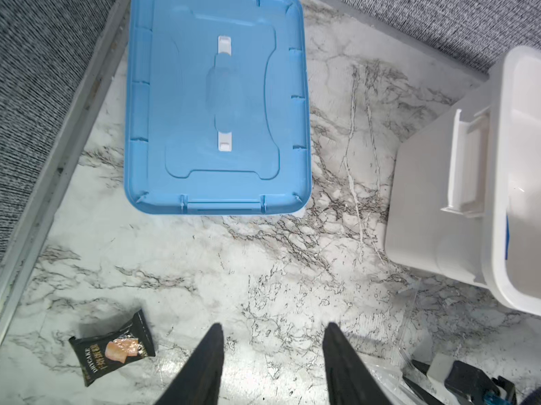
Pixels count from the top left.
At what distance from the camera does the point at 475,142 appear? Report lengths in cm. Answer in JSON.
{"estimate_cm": 22.5}

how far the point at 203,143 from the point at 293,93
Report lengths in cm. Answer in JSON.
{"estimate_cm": 15.6}

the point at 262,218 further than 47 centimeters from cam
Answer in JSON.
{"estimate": false}

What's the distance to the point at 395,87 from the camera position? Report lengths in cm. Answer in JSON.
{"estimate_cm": 40.2}

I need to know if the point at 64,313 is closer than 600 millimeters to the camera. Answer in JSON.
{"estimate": true}

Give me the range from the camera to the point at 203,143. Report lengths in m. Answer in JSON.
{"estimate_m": 0.318}

